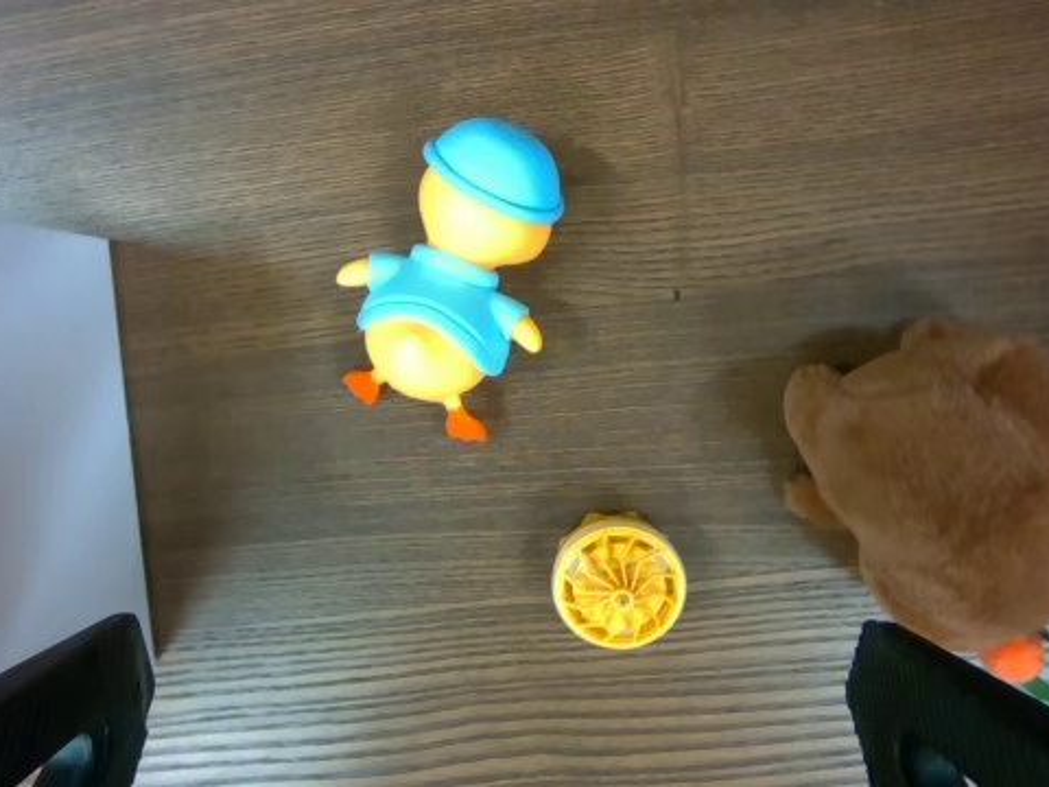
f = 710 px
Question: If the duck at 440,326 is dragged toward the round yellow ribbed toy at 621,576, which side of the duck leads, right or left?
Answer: right

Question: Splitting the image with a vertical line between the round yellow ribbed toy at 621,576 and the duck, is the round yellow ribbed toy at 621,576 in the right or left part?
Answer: right

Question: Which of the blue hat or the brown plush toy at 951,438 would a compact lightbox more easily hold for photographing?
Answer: the blue hat

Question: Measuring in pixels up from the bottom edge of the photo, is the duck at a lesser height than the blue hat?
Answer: yes

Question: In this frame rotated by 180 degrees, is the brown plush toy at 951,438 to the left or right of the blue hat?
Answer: left

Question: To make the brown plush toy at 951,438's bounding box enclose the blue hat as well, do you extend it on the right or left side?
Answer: left

